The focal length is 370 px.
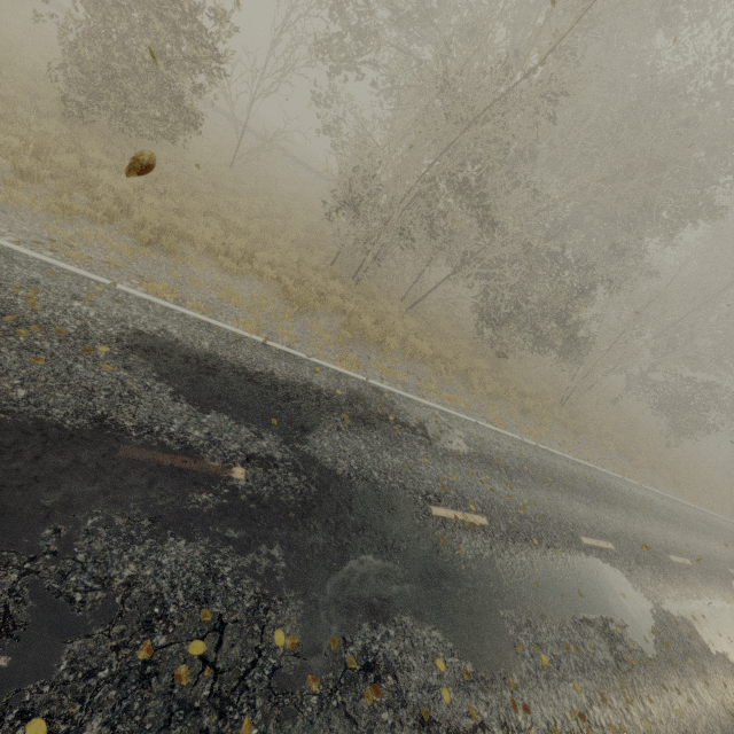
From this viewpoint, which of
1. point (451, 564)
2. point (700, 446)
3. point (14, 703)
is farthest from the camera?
point (700, 446)

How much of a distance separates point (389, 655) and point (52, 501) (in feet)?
13.1

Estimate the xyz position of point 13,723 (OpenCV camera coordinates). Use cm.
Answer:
(-245, 246, 254)

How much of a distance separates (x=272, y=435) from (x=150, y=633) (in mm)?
2913

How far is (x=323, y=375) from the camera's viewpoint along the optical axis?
820 cm

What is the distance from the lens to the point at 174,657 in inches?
128

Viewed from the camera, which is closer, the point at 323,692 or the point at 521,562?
the point at 323,692

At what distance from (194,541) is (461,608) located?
3921 millimetres

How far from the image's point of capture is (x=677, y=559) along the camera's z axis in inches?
455

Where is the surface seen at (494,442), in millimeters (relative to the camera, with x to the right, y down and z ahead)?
(3710, 2180, 10648)

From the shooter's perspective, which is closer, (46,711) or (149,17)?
(46,711)

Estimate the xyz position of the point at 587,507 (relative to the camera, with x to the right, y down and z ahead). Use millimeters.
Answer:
(6439, 4097, 10703)

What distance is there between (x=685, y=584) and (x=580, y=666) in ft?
24.2

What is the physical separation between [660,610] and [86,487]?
38.5 ft

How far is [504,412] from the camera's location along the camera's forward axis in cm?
1357

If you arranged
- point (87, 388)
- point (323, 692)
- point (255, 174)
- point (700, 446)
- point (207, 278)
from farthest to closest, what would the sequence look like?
point (700, 446) > point (255, 174) > point (207, 278) > point (87, 388) > point (323, 692)

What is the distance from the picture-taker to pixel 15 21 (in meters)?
15.0

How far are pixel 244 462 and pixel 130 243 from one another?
621cm

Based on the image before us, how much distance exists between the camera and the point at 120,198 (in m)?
9.06

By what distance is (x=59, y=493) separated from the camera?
3.65 m

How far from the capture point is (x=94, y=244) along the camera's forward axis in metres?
7.43

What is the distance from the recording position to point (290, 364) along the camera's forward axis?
7805mm

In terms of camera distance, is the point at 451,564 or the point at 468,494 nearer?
the point at 451,564
